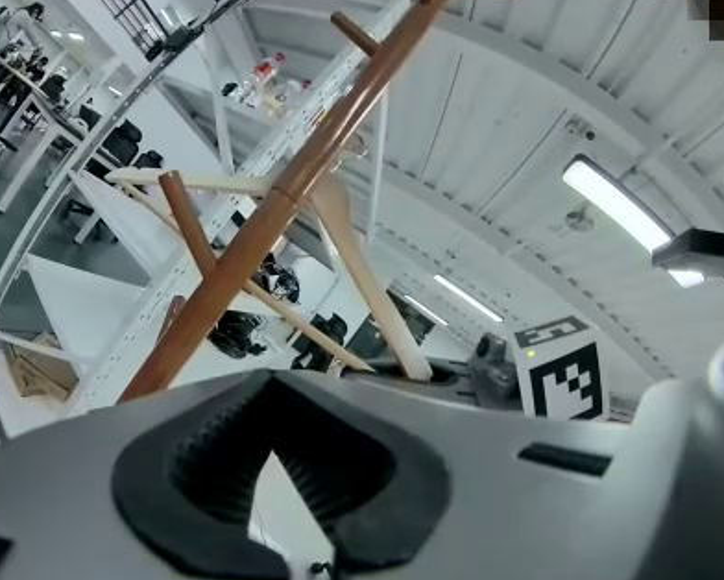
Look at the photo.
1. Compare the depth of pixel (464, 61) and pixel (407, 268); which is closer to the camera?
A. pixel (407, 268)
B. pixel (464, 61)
B
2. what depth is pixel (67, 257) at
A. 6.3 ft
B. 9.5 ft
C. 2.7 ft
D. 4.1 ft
D
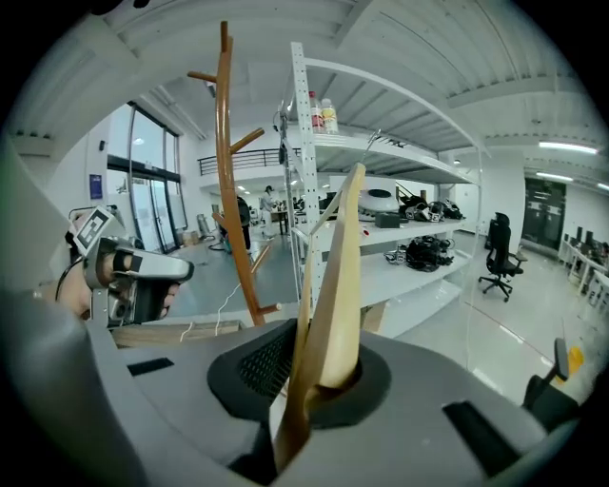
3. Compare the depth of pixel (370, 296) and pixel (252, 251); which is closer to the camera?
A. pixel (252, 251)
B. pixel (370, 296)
B
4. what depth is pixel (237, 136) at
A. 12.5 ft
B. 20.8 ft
A
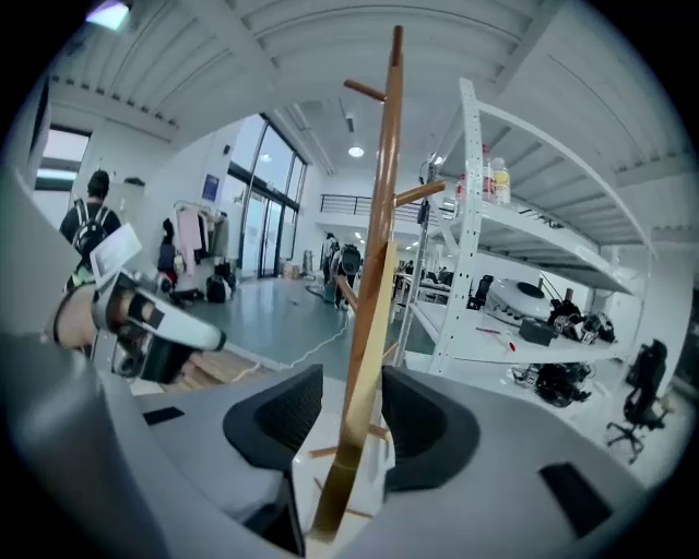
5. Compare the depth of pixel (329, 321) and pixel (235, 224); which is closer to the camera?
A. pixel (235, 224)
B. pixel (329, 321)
B
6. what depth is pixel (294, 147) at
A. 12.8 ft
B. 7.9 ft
A
